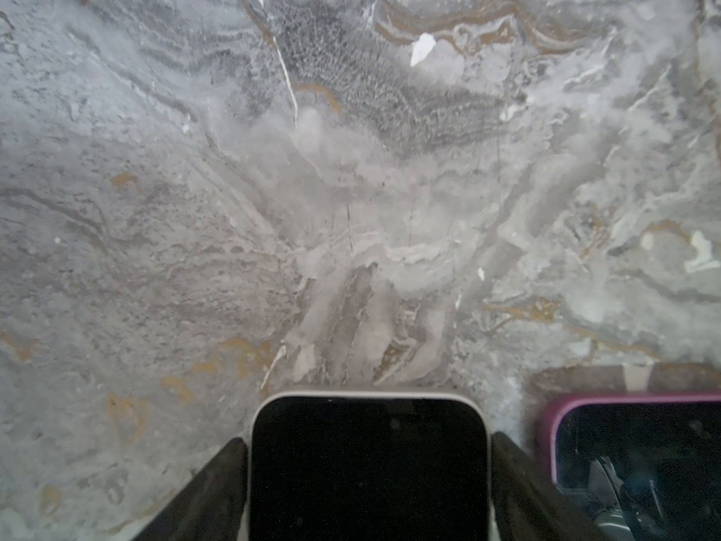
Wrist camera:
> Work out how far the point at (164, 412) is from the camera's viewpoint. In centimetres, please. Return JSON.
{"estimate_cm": 10.0}
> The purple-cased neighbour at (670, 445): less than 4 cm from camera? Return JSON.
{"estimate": false}
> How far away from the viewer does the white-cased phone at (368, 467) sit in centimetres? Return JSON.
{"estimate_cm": 8.8}
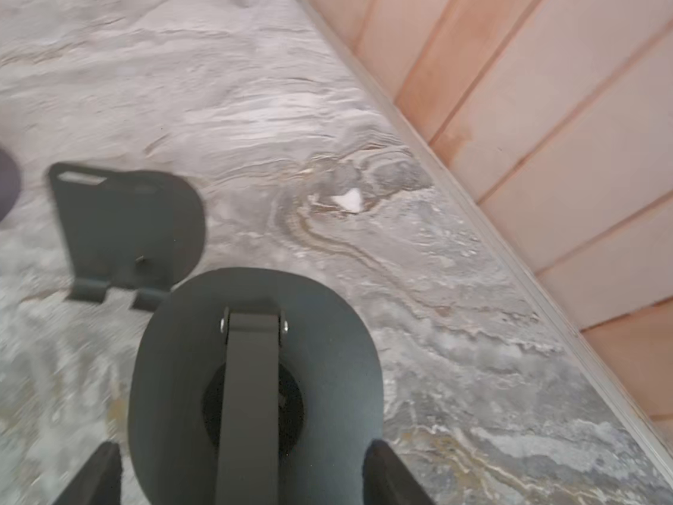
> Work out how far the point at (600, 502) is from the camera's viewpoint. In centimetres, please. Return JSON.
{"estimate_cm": 26.4}
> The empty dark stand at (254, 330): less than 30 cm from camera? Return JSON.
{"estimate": true}
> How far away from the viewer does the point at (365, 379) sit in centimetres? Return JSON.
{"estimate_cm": 14.2}
